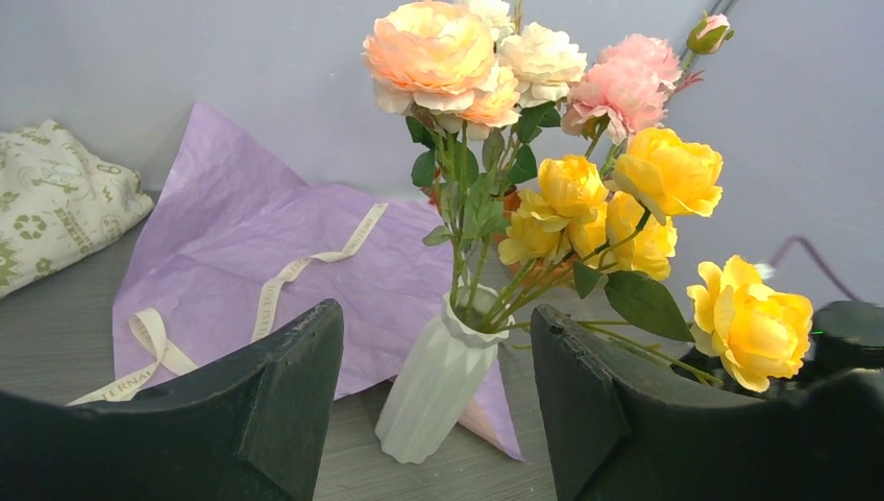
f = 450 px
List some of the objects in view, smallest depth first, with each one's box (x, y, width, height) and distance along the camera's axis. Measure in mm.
1. yellow flower: [612, 127, 111, 97], 207 mm
2. peach flower: [363, 0, 133, 114], 231 mm
3. yellow flower: [538, 156, 71, 66], 255 mm
4. yellow flower: [606, 192, 72, 88], 263 mm
5. yellow flower: [567, 202, 42, 66], 272 mm
6. yellow flower: [498, 208, 71, 57], 285 mm
7. peach flower: [437, 66, 83, 75], 293 mm
8. pink flower: [561, 57, 107, 87], 318 mm
9. pink flower: [687, 14, 47, 40], 364 mm
10. pink flower: [597, 33, 85, 58], 371 mm
11. white vase: [375, 286, 134, 177], 424 mm
12. cream ribbon: [68, 204, 320, 202], 516 mm
13. floral fabric pouch: [0, 120, 153, 177], 550 mm
14. purple wrapping paper: [113, 103, 409, 357], 703 mm

